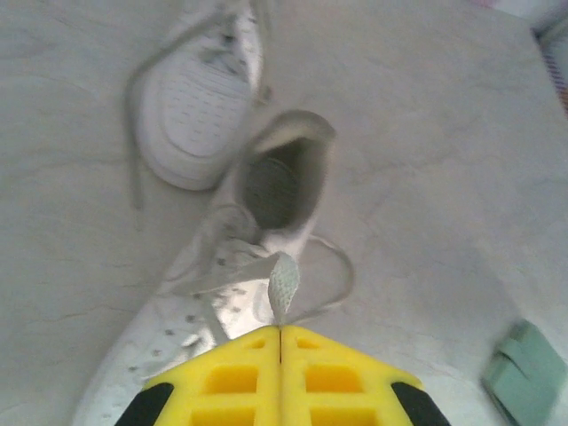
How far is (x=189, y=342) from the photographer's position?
220 millimetres

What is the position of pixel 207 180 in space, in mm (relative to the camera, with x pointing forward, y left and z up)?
(291, 60, 28)

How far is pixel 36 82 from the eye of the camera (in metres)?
0.290

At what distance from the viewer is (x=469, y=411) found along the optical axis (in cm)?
34.3

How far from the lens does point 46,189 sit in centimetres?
26.7

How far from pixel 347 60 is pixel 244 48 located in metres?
0.206

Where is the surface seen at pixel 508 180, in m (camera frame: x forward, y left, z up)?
(0.488, -0.324, 0.047)

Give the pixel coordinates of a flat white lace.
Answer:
(282,282)

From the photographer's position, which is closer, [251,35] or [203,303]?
[203,303]

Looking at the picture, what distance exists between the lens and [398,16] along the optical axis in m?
0.518

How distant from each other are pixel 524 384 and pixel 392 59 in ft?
1.376

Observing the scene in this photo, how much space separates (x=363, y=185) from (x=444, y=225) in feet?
0.380

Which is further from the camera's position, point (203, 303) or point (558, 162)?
point (558, 162)

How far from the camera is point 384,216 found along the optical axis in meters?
0.384

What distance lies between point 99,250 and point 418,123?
40.0 centimetres

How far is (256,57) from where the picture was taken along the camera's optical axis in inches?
11.68

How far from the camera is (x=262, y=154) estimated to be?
0.261m

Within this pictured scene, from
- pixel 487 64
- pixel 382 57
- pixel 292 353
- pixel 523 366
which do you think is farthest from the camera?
pixel 487 64
